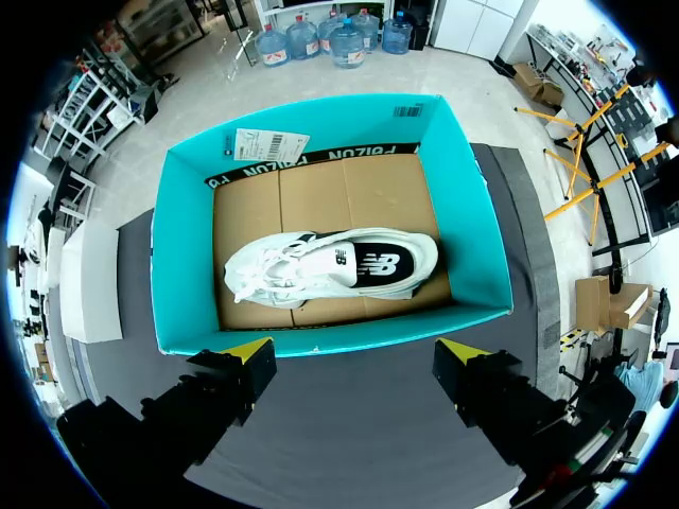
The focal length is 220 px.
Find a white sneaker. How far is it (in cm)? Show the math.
Position in the image: (281, 269)
Edge pixels: (328, 233), (333, 297)
Apparent size = √((333 - 328)² + (297 - 233)²) = 64 px
True size ≈ 7.3 cm
Distance from the camera = focal length × true size / apparent size = 220 × 7.3 / 64 = 25.1 cm
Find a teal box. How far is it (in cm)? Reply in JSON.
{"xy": [202, 164], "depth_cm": 27.8}
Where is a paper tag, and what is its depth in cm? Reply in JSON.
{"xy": [256, 145], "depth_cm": 27.7}
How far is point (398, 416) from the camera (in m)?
0.31
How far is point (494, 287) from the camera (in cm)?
21.2
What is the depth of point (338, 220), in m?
0.35
